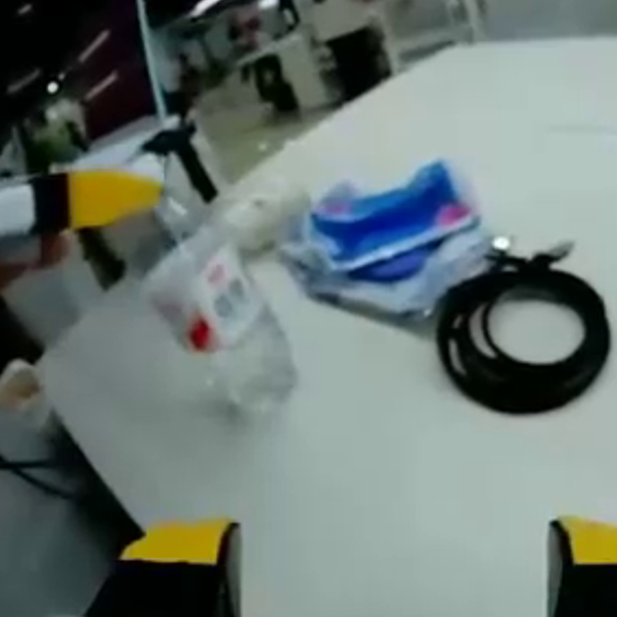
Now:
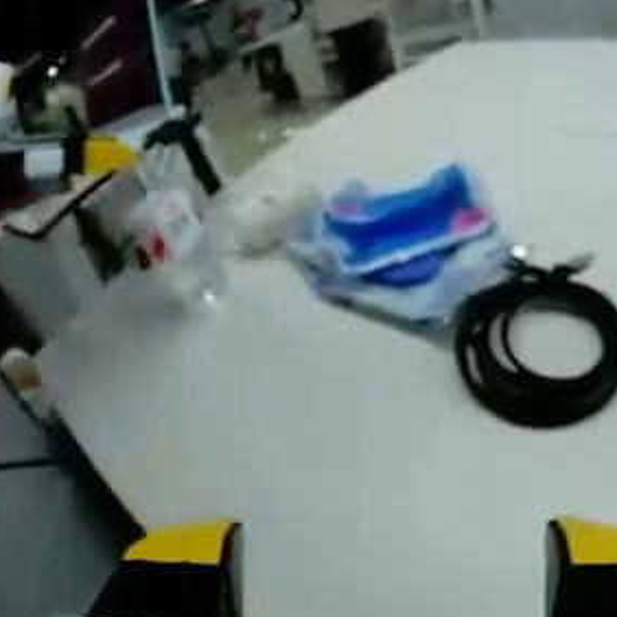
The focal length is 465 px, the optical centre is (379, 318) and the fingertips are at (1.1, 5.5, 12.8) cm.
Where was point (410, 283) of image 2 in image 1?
[395, 278]
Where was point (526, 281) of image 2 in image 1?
[506, 270]
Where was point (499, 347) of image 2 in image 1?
[480, 336]
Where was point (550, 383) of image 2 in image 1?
[530, 369]
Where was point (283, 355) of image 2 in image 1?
[273, 353]
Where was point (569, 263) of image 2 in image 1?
[550, 252]
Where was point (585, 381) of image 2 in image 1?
[566, 366]
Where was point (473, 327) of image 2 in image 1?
[455, 318]
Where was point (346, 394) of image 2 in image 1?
[333, 388]
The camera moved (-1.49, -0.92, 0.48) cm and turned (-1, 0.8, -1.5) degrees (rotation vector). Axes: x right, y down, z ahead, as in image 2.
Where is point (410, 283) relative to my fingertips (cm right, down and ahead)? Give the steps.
Match in image 1: (395, 278)
Lens distortion: small
Without the rotation = (395, 278) rotated by (1, -0.8, 1.5) degrees = (390, 270)
Parallax in x = 390 - 410 = -20 px
Pixels from centre = 390 - 379 = 11 px
Depth = (focal length * move right - pixels from centre * move ahead) / parallax = (465 * (-1.49) - 11 * 0.48) / (-20) = (-692.85 - 5.28) / (-20) = -698.13 / (-20) = 34.9 cm
Right of the camera = (x - centre x) * depth / focal length = (410 - 379) * 34.9 / 465 = 2.3 cm
Down from the camera = (y - centre y) * depth / focal length = (283 - 318) * 34.9 / 465 = -2.6 cm
From the fingertips = (right, down, depth) - fingertips = (2.3, -2.6, 34.9) - (1.1, 5.5, 12.8) = (1.2, -8.1, 22.1) cm
Is that point where the fingertips would close? no
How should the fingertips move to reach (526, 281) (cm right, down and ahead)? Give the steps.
Match in image 1: (506, 270)
Lens distortion: too large to triangulate
Depth by eye ~ 29.9 cm
Right of the camera ~ 9.8 cm
Down from the camera ~ -2.5 cm
From the fingertips = (right, down, depth) - fingertips = (9.8, -2.5, 29.9) - (1.1, 5.5, 12.8) = (8.7, -8.0, 17.1) cm
Is that point where the fingertips would close? no
